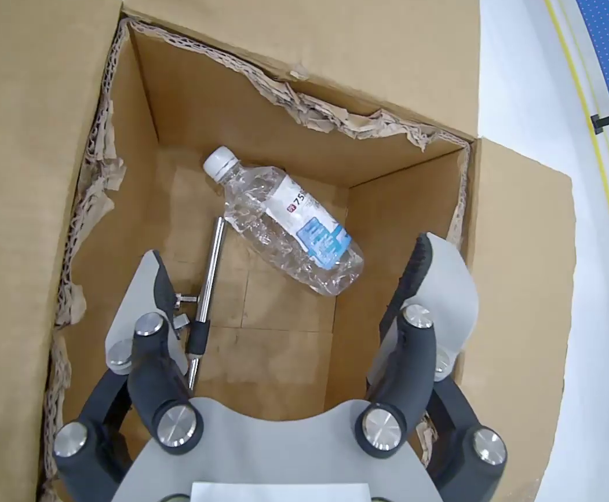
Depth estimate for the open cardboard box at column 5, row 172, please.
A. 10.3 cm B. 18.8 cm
A. 10.3 cm
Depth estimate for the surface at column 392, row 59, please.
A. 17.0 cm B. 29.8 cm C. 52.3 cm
A. 17.0 cm
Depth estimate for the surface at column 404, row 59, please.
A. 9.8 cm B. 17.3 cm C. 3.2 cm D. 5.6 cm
B. 17.3 cm
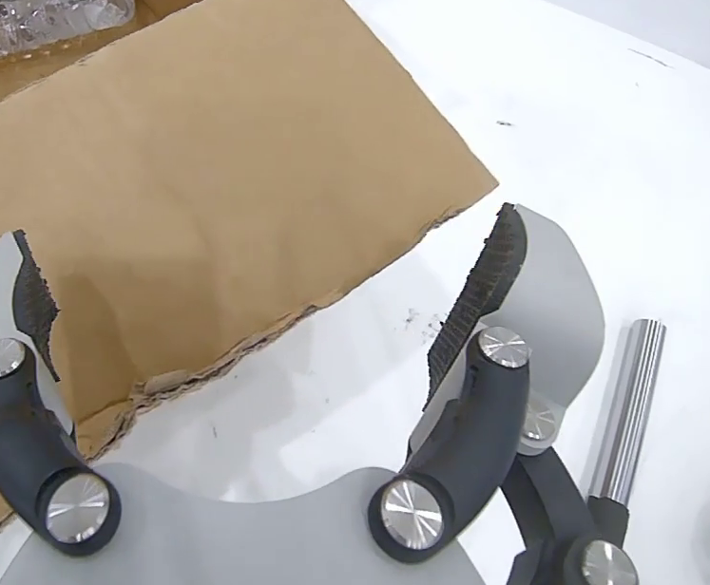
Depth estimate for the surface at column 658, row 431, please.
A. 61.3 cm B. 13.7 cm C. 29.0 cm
C. 29.0 cm
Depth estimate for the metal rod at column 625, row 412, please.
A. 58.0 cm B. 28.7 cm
B. 28.7 cm
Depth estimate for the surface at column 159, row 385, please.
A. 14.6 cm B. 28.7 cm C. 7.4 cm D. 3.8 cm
A. 14.6 cm
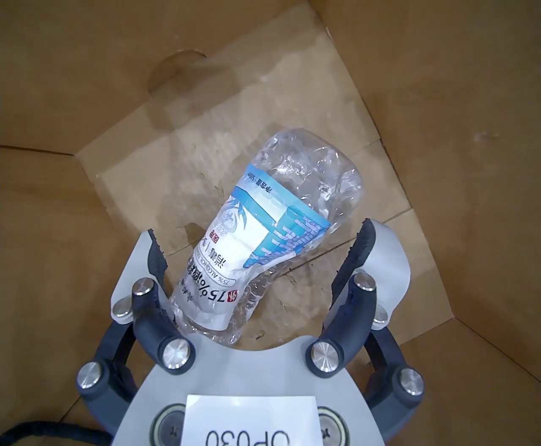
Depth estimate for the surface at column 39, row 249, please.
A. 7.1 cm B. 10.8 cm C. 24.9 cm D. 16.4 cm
B. 10.8 cm
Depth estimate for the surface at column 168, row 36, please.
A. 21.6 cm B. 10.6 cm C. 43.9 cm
B. 10.6 cm
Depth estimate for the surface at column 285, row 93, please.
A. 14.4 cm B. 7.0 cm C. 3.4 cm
A. 14.4 cm
